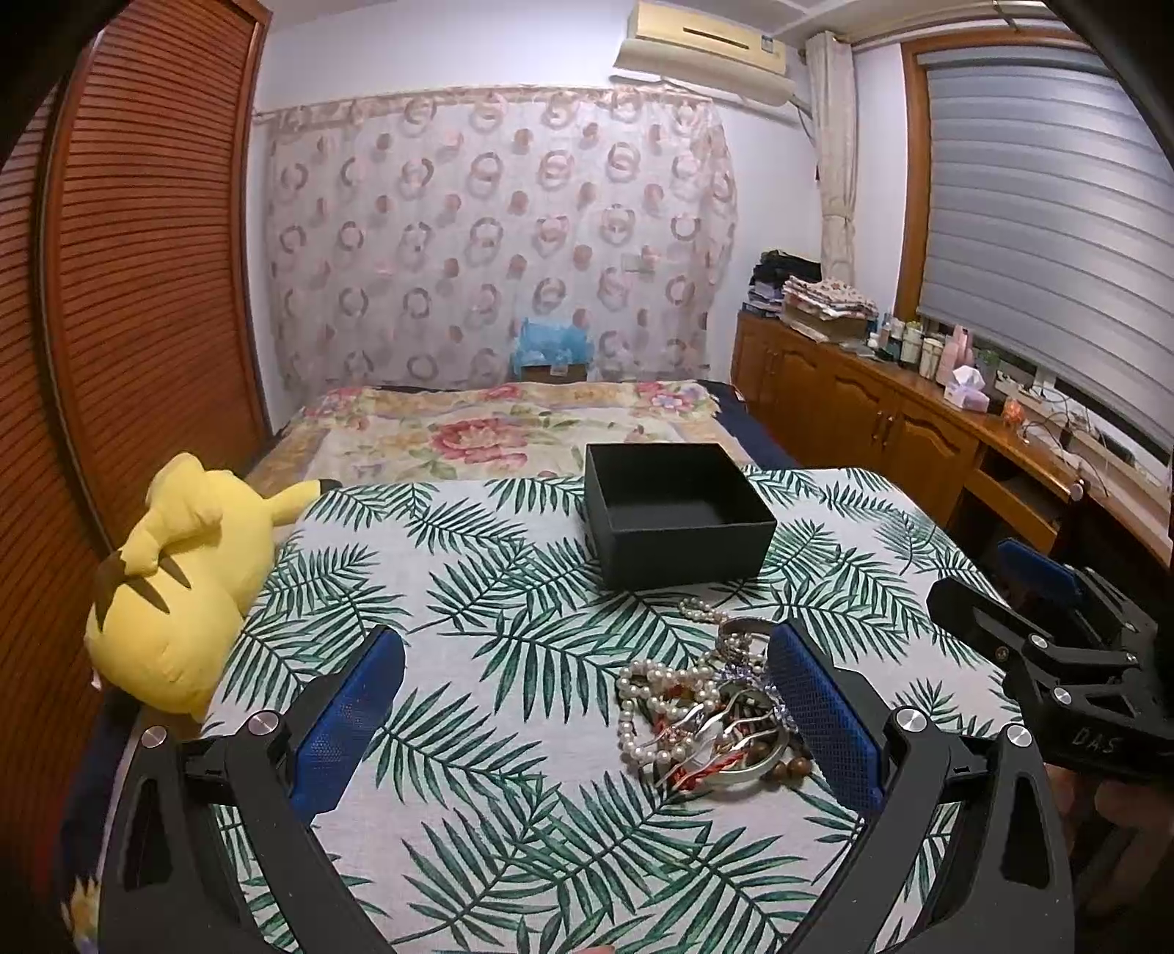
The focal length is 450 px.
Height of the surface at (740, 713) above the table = 2 cm
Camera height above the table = 24 cm
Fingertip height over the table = 14 cm
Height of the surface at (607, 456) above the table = 5 cm
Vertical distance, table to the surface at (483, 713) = 0 cm
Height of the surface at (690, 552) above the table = 3 cm
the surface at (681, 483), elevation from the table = 2 cm
